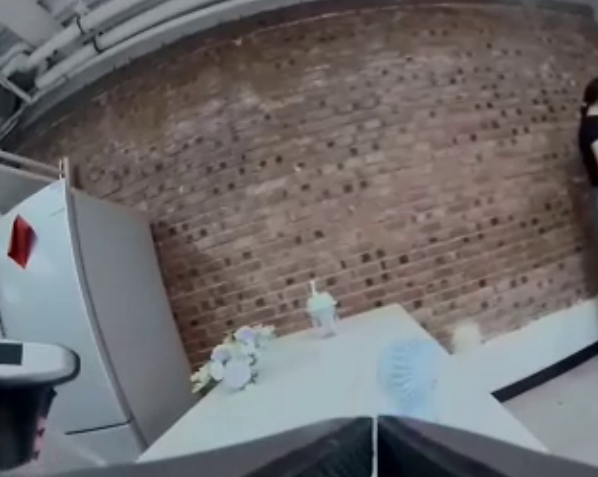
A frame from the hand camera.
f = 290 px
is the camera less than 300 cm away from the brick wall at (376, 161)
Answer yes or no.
yes

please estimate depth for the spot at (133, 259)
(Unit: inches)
Looks like 49.0 in.

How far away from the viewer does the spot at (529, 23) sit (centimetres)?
It's roughly 134.4 cm from the lens.

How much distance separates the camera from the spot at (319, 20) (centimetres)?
Somewhere near 151.9 cm.

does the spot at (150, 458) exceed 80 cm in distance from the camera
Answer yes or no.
no

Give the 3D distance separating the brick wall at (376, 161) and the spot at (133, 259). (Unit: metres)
The distance is about 1.203 m.

